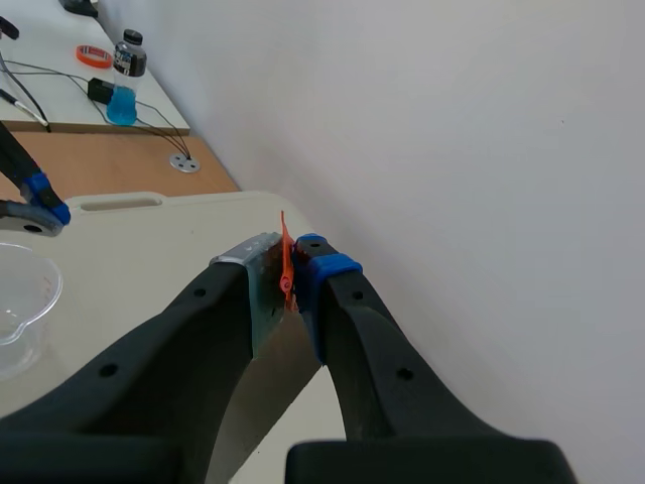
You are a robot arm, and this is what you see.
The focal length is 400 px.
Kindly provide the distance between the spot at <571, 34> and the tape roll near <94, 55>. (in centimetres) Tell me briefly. 120.2 cm
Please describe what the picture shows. A dark two-fingered gripper holds a small orange object above a cream-coloured board, with a clear container, a bottle, a roll of tape and cables nearby beside a pale wall.
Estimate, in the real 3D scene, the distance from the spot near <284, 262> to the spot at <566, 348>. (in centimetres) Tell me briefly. It comes to 56.8 cm.
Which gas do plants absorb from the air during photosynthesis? Carbon dioxide
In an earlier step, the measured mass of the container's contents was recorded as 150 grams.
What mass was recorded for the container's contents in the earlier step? 150 grams
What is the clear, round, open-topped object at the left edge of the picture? It is a transparent cup-like container.
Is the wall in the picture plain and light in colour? Yes, it is.
